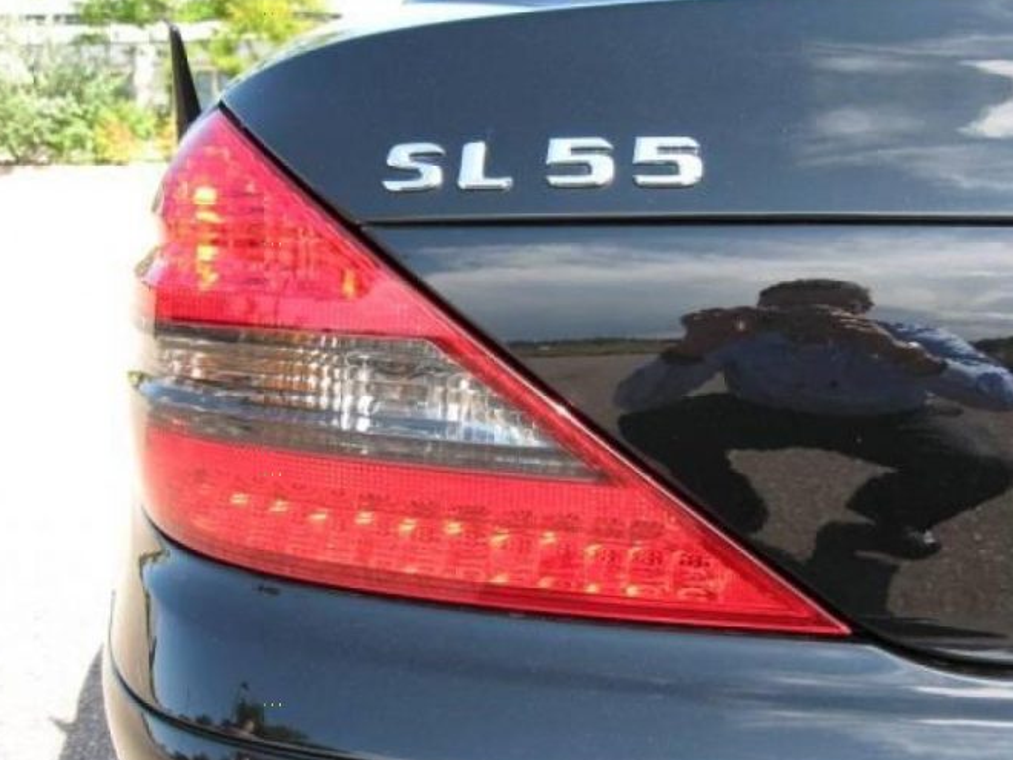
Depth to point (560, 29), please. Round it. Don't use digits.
ninety-nine centimetres
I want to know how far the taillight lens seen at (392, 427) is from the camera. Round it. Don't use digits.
one hundred centimetres
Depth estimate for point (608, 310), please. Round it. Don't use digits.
ninety-seven centimetres
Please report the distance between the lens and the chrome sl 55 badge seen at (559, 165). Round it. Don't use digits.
ninety-seven centimetres
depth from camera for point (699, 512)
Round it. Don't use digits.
ninety-eight centimetres
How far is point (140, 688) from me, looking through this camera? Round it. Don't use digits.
one hundred six centimetres
